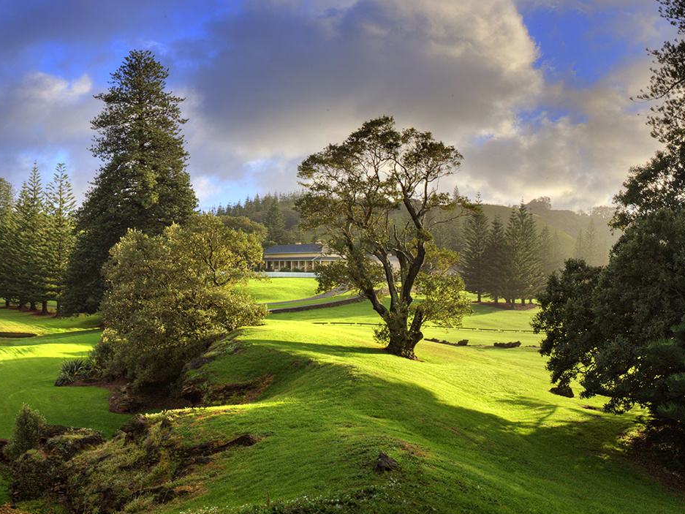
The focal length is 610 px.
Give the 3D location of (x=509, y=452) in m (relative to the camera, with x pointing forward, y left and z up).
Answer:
(16.82, -3.67, -4.75)

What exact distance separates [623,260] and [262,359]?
1241 centimetres

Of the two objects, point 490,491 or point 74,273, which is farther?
point 74,273

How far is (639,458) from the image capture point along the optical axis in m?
19.5

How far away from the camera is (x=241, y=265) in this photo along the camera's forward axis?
30.6 m

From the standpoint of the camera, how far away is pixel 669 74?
24947 millimetres

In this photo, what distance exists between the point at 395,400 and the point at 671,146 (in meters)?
13.1

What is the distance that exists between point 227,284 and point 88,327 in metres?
25.2

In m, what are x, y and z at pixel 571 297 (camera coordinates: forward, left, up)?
(21.29, -6.44, -1.18)

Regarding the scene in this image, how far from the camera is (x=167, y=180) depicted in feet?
173

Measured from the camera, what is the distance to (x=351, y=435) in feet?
45.4

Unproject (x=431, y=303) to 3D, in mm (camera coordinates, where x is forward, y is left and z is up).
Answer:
(28927, -3365, -2005)

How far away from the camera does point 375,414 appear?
17093 mm

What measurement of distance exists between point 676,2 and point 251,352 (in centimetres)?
1983

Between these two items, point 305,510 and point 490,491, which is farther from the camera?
point 490,491

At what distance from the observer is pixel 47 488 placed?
1464cm

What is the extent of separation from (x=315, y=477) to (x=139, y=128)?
47.3 meters

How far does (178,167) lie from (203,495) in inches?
1815

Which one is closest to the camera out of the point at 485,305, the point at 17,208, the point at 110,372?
the point at 110,372

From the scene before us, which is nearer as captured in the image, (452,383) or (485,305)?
(452,383)

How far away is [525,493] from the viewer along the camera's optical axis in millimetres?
12765

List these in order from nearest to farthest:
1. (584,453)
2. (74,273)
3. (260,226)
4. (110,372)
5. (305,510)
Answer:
(305,510)
(584,453)
(110,372)
(260,226)
(74,273)

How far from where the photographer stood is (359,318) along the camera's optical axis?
57.0 metres
